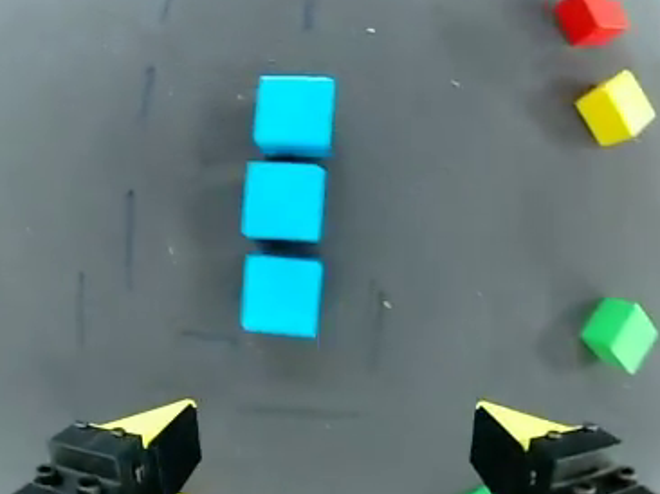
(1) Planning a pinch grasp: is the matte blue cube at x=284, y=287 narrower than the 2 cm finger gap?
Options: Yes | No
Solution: No
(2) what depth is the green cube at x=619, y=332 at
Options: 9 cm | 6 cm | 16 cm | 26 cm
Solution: 16 cm
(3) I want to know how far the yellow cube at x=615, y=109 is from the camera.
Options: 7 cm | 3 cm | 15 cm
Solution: 15 cm
